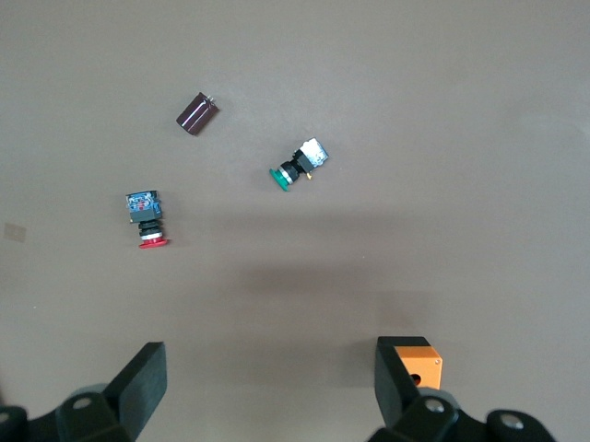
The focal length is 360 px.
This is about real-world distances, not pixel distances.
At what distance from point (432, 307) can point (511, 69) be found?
362 millimetres

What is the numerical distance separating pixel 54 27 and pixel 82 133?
0.139 metres

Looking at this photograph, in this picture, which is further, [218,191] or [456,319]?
[456,319]

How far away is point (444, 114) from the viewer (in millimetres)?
501

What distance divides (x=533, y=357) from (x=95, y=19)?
821mm

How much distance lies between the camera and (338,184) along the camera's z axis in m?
0.515

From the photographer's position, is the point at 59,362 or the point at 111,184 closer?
the point at 111,184

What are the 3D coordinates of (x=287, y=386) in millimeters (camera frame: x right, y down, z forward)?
(-16, 263, 570)

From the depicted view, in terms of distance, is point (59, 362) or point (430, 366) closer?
point (430, 366)

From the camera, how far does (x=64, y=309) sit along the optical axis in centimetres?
53.8

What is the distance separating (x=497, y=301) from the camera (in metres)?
0.555

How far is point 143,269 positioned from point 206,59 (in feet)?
1.029

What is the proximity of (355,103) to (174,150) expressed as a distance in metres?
0.261

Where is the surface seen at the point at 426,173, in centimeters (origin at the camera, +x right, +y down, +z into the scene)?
(18.7, -7.1, 51.6)

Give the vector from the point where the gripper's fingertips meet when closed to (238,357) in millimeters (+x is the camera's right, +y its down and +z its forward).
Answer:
(-82, 153, 395)

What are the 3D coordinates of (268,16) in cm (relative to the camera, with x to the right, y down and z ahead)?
(-3.8, -27.5, 47.2)

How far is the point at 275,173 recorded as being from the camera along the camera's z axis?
489 millimetres

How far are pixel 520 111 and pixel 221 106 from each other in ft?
1.386

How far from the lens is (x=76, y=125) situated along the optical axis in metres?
0.490

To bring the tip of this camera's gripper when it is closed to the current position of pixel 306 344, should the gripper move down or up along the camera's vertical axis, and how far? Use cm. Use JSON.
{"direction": "down", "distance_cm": 13.2}

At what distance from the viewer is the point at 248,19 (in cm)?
47.2

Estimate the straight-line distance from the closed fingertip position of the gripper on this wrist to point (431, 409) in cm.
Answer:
7.9

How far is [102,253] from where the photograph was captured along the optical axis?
52.4cm

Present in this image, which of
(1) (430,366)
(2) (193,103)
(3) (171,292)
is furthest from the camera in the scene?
(3) (171,292)

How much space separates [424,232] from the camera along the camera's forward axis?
53.2cm

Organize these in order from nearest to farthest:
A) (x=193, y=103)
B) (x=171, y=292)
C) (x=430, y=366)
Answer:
(x=193, y=103), (x=430, y=366), (x=171, y=292)

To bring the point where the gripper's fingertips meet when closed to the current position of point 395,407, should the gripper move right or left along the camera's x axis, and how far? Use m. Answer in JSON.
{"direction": "right", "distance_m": 0.044}
